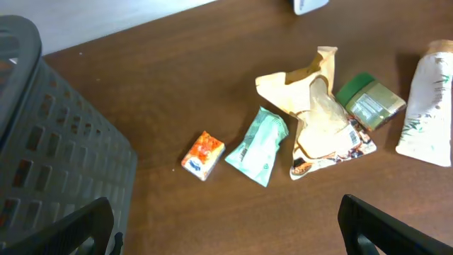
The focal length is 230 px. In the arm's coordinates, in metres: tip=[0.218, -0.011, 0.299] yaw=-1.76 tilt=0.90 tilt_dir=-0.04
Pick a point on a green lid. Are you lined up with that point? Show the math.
Green lid: pixel (364, 78)
Spot straight below the gripper: (261, 227)
Offset right in the picture: about 0.184 m
Offset up in the picture: about 0.221 m
Picture right, in the arm's axes = (cos(yaw), sin(yaw)) = (cos(-1.76), sin(-1.76)) = (-0.188, -0.982)
Picture up, in the arm's axes = (-sin(yaw), cos(yaw)) = (0.982, -0.188)
Move = offset right * picture right + offset up * picture up = 0.184 * (-0.188, -0.982) + 0.221 * (0.982, -0.188) = (0.182, -0.222) m
Target = tip + move = (0.218, -0.011) + (0.182, -0.222) = (0.400, -0.233) m
Distance to move = sqrt(0.182^2 + (-0.222)^2) = 0.287 m
Lined up (within 0.02 m)? 0.287 >= 0.02, so no
